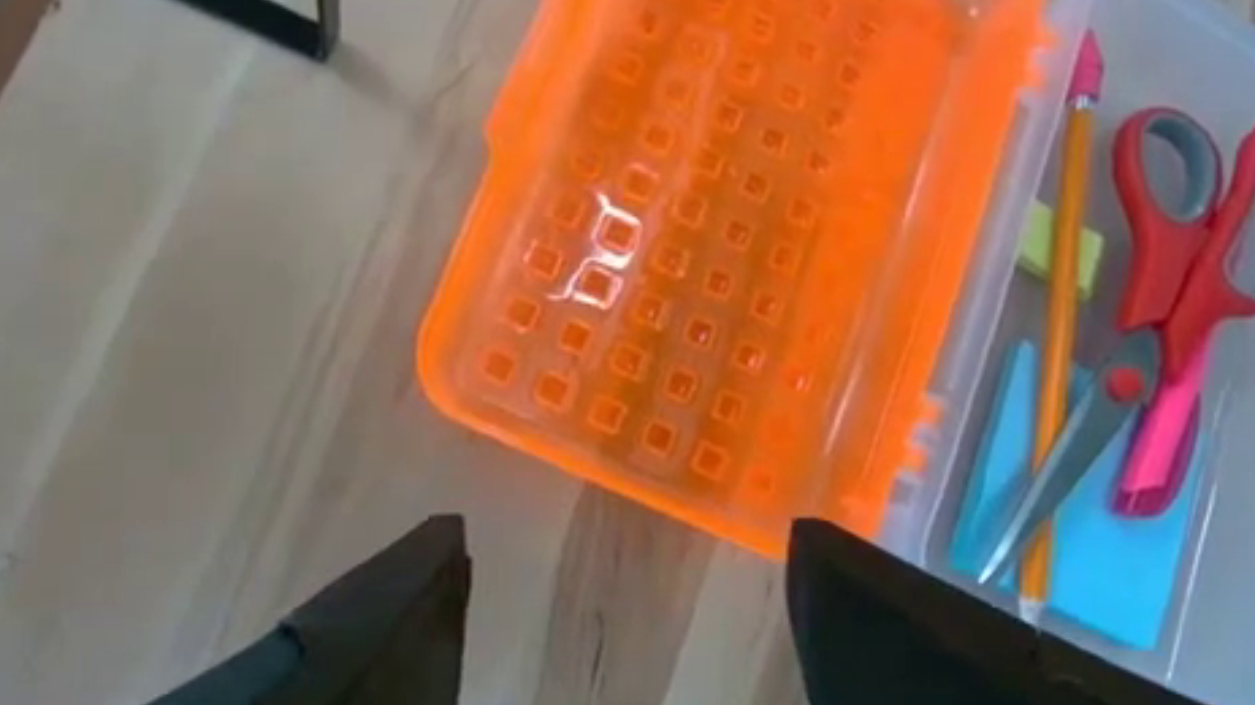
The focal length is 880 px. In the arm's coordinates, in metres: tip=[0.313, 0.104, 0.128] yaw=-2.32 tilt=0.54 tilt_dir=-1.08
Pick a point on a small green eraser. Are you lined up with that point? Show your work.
Small green eraser: at (1088, 261)
Spot straight below the gripper: (506, 558)
Error right in the picture ~ 0.191 m
Error up in the picture ~ 0.094 m
Picture right, in the arm's axes = (cos(yaw), sin(yaw)) = (cos(-2.32), sin(-2.32)) = (-0.681, -0.732)
Picture up, in the arm's axes = (-sin(yaw), cos(yaw)) = (0.732, -0.681)
Move = error right * picture right + error up * picture up = 0.191 * (-0.681, -0.732) + 0.094 * (0.732, -0.681) = (-0.061, -0.204) m
New position = tip + move = (0.313, 0.104) + (-0.061, -0.204) = (0.252, -0.100) m
Distance to move = sqrt((-0.061)**2 + (-0.204)**2) = 0.213 m
Lined up (within 0.02 m)? 0.213 >= 0.02, so no
